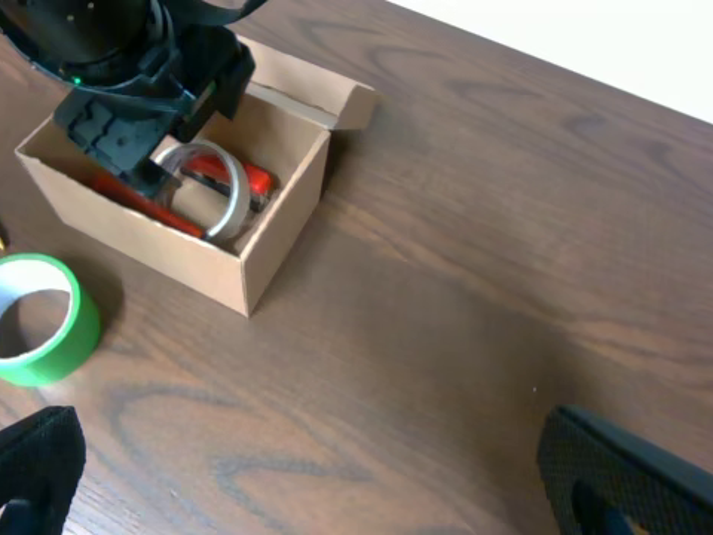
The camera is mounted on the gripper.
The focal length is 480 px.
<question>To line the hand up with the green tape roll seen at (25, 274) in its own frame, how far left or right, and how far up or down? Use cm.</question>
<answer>Move the gripper 22.1 cm left and 9.0 cm down.</answer>
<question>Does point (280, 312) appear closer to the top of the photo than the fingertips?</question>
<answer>Yes.</answer>
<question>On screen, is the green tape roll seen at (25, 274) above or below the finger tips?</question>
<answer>The green tape roll seen at (25, 274) appears above the finger tips in the picture.</answer>
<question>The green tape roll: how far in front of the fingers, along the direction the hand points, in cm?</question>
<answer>Looks like 26.3 cm.</answer>
